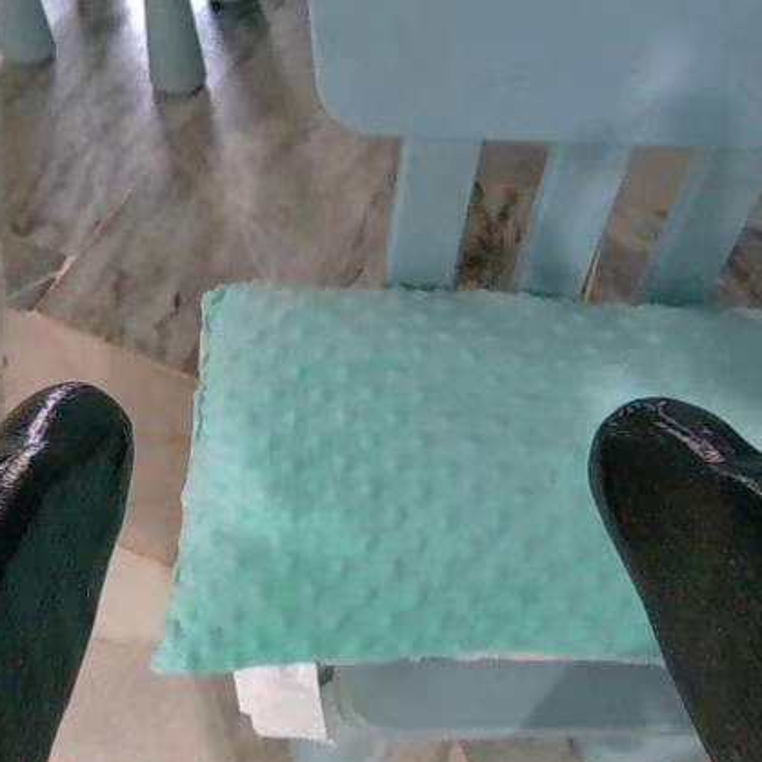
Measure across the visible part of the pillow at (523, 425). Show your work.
Real span ≈ 21.6 cm
Edges: (523, 295), (523, 655)
Apparent span = 655 - 295 = 360 px
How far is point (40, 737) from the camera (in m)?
0.076
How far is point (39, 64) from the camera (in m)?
1.104
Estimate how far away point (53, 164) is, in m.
1.005
